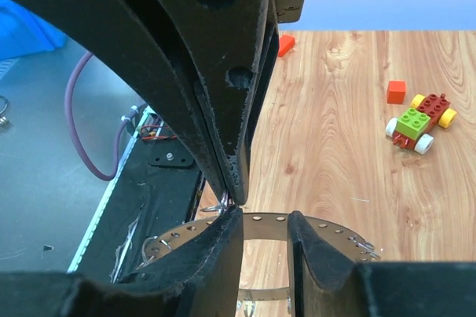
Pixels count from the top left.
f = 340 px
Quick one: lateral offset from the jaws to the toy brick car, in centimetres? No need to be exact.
Measured left/right from the fingertips, the toy brick car sits 22 cm to the right.
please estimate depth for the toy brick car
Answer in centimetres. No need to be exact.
Along the camera's viewing axis, the toy brick car is 47 cm out.
